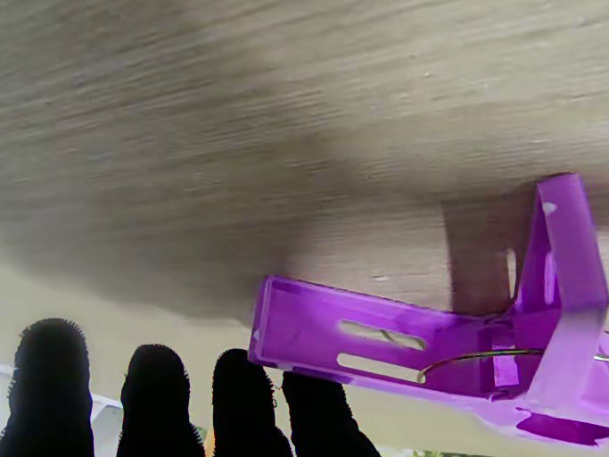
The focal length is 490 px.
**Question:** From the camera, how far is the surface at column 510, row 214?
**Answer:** 11.0 centimetres from the camera.

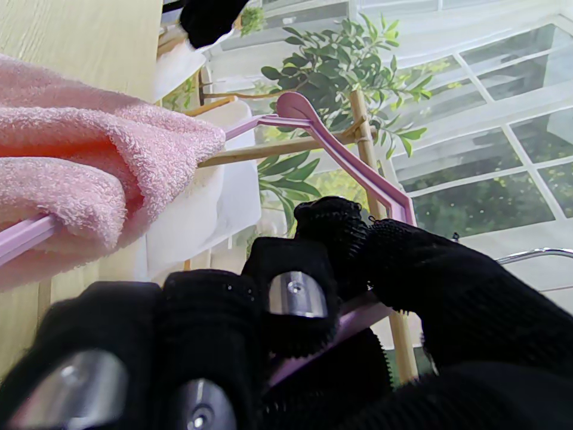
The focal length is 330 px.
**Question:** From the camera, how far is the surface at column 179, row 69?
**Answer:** 67.9 centimetres from the camera.

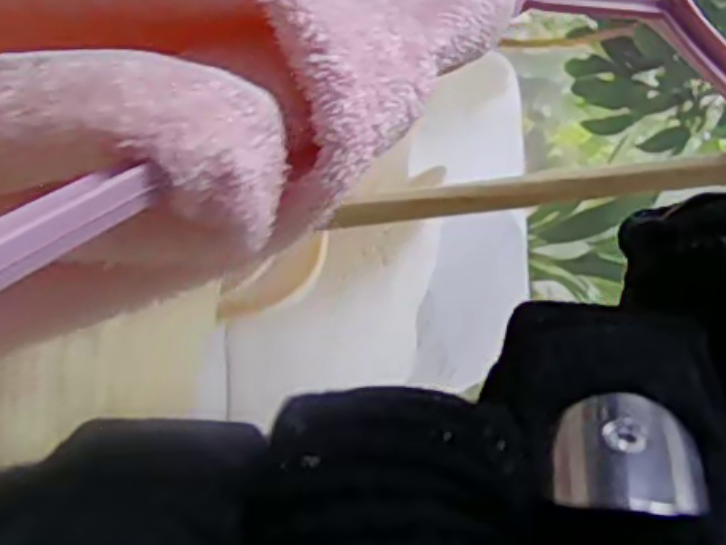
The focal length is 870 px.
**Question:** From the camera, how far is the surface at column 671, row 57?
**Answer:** 63.2 centimetres from the camera.

